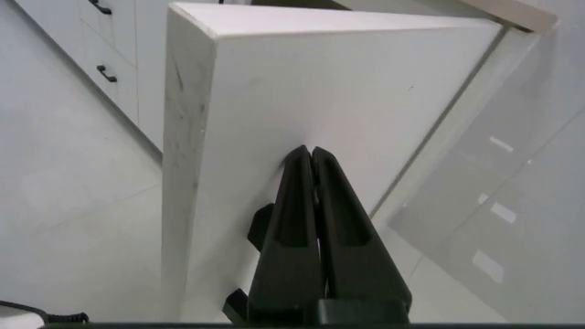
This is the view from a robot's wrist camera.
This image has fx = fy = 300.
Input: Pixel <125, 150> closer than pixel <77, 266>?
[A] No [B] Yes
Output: A
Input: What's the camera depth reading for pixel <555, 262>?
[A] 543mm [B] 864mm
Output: B
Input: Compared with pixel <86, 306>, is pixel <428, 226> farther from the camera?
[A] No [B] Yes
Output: B
